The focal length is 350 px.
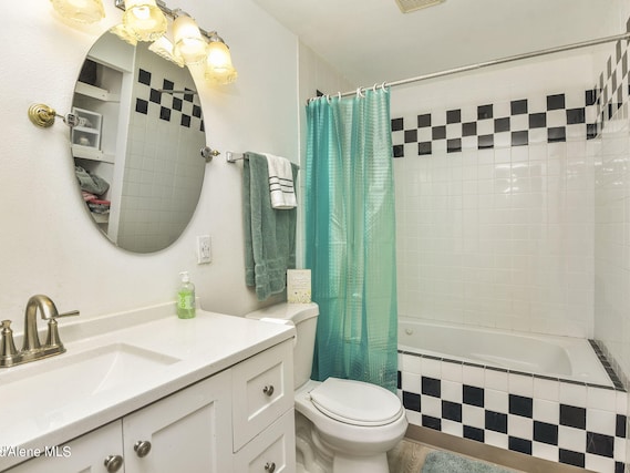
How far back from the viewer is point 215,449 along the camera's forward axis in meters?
0.85

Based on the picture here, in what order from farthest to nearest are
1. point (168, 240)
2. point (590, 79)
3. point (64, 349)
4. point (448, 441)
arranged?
point (590, 79), point (448, 441), point (168, 240), point (64, 349)

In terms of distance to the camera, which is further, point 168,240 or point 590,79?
point 590,79

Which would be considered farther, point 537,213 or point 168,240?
point 537,213

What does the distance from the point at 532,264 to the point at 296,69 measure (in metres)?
2.00

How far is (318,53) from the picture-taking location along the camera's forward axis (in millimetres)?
2260

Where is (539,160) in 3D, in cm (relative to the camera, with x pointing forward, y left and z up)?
(235, -149, 51)

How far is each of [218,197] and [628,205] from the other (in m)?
1.72

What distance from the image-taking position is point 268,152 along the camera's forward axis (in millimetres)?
1845

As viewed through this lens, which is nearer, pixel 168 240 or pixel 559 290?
pixel 168 240

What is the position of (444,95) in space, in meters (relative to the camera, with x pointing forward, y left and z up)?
(2.64, -0.97, 1.05)

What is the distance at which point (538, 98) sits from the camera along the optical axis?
7.73 feet

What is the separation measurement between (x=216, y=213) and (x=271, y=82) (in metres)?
0.82

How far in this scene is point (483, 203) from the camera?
8.28 feet

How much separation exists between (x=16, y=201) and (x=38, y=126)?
0.21 meters

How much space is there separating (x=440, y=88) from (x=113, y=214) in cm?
243

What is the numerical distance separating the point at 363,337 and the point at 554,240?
4.85 feet

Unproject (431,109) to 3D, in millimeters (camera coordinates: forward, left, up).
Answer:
(2690, -886, 971)

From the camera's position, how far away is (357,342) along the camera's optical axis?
74.9 inches

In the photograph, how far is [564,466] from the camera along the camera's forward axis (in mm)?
1587

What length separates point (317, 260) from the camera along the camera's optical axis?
197 cm

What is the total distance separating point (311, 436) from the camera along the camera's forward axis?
1.64 meters

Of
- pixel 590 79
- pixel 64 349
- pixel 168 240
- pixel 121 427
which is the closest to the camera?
pixel 121 427
